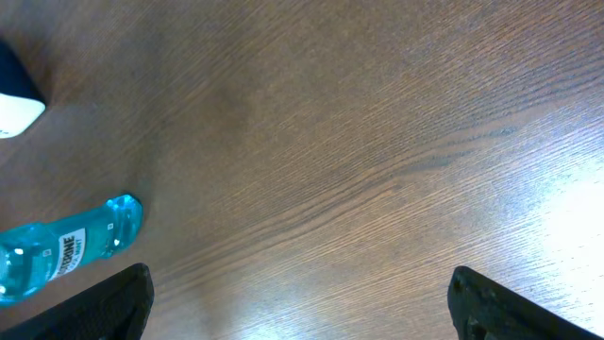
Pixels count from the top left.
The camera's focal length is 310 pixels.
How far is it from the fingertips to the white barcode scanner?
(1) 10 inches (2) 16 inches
(2) 16 inches
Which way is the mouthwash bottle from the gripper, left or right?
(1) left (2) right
(1) left
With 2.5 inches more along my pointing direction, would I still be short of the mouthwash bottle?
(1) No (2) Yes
(2) Yes
